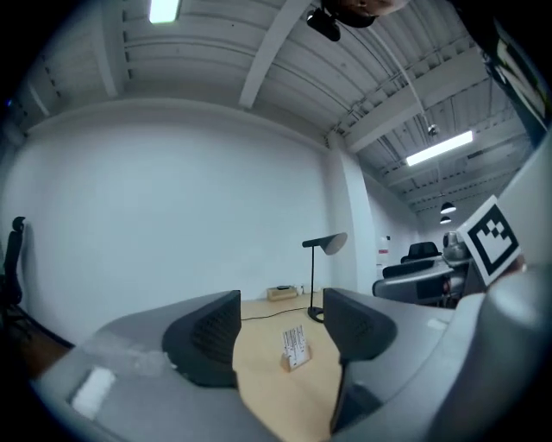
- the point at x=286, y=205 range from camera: 4.2 feet
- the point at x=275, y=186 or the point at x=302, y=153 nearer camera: the point at x=275, y=186
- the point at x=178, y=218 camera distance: 2.8 feet
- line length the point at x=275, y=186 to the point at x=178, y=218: 2.9 feet
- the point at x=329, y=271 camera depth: 4.4 feet
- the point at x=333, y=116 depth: 4.8 feet
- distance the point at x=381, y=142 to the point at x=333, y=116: 3.4 feet
